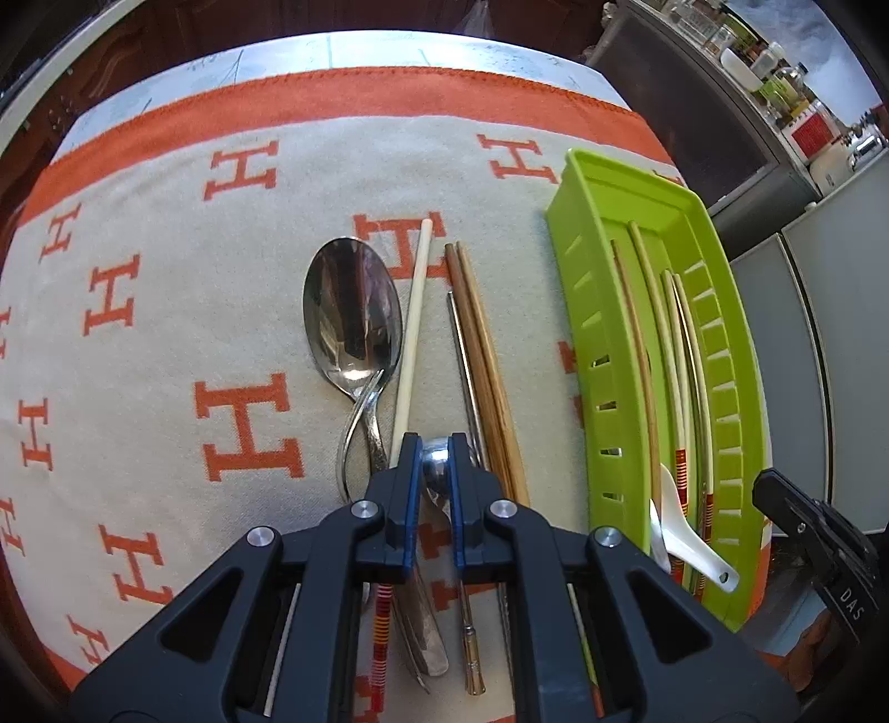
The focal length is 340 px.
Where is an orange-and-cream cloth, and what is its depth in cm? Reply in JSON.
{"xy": [171, 415], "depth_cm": 12.1}
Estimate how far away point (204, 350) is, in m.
0.132
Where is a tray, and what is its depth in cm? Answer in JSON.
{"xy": [603, 194], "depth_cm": 17.4}
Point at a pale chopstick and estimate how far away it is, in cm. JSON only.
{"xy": [504, 415], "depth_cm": 14.6}
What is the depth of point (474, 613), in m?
0.122
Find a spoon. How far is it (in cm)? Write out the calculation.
Location: (350, 297)
Opposite edges: (316, 364), (400, 345)
Size in pixels = sqrt((400 - 316)**2 + (364 - 345)**2) = 86 px
True size ~ 3.5 cm
Depth = focal length * true size / size in pixels = 340 * 3.5 / 86 = 13.8 cm
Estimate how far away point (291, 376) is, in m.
0.138
